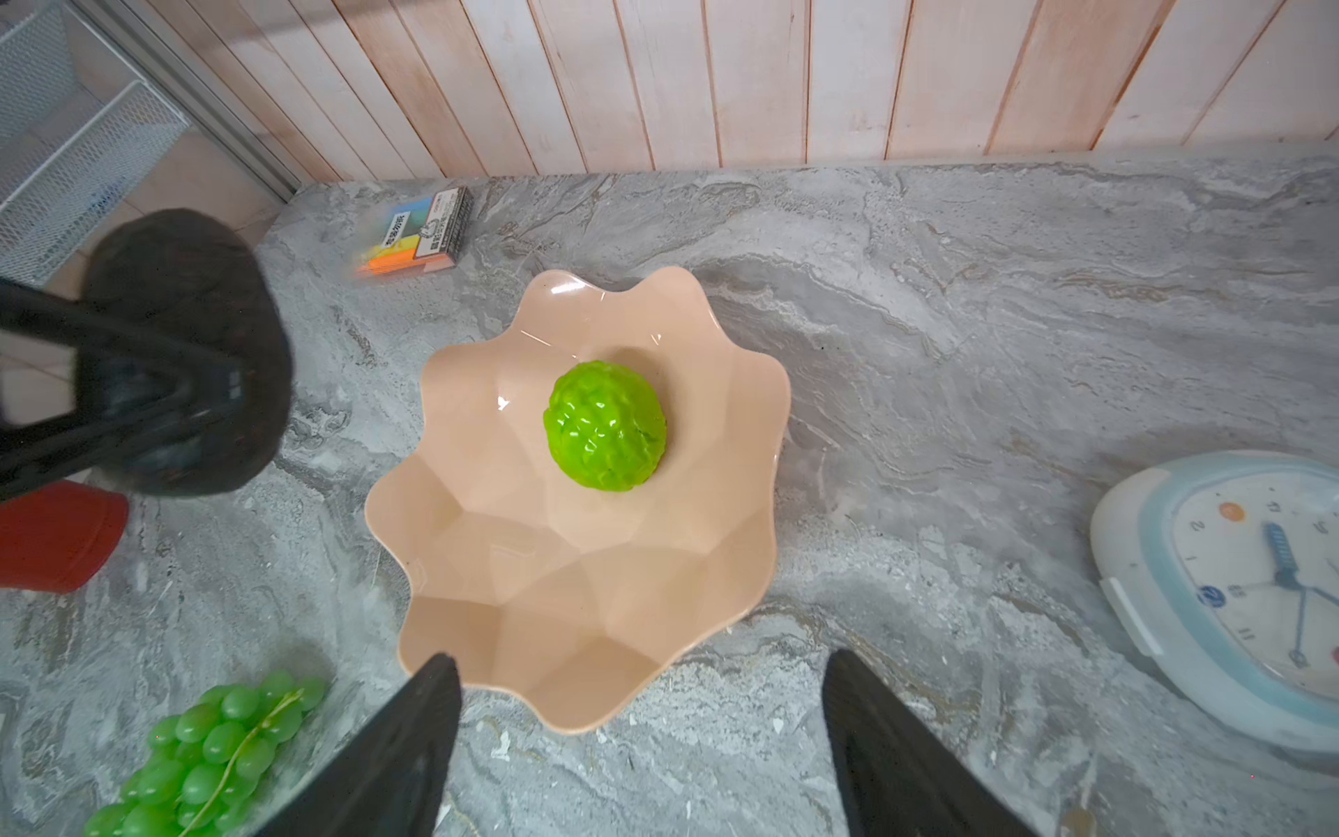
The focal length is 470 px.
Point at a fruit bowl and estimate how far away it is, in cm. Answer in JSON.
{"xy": [569, 585], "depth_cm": 28.3}
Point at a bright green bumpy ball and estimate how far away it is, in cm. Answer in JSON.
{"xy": [602, 416], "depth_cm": 25.7}
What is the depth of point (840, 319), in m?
0.32
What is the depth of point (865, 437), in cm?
28.3
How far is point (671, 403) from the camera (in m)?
0.31
